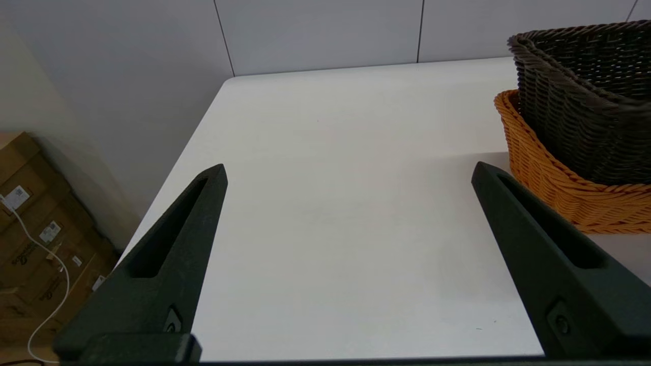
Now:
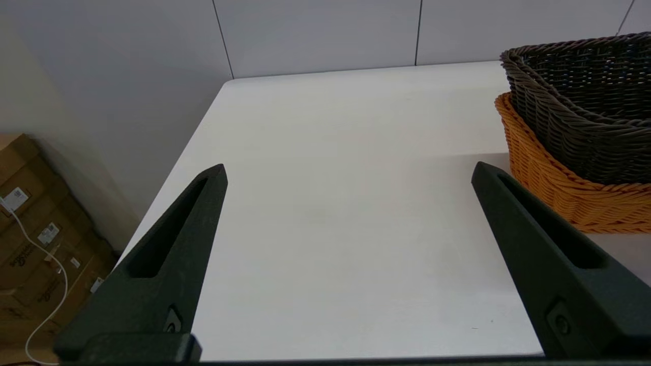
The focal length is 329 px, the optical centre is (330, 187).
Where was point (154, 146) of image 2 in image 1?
[154, 144]
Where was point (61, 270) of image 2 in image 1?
[63, 269]
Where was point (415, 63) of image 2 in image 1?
[417, 60]
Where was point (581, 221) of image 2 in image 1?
[583, 222]
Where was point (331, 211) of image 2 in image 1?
[332, 211]
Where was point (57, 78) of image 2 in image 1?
[57, 77]
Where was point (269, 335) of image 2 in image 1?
[270, 335]
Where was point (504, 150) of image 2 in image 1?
[504, 150]
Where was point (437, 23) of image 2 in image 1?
[439, 20]
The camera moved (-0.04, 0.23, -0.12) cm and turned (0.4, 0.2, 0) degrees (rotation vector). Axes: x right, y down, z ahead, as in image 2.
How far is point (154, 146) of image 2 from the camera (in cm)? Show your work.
Same point in image 1: (154, 144)
Lens distortion: small
With the camera's turn undone = (154, 144) rotated by (-0.4, -0.2, 0) degrees = (153, 146)
Disparity in x = 153 - 154 = -1 px, too small to triangulate
Depth ≈ 84.6 cm
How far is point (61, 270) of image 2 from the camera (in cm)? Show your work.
Same point in image 1: (63, 269)
Lens distortion: small
With the camera's turn undone = (63, 269) rotated by (-0.4, -0.2, 0) degrees = (61, 272)
Disparity in y = 272 - 270 = 2 px, too small to triangulate
Depth ≈ 92.3 cm
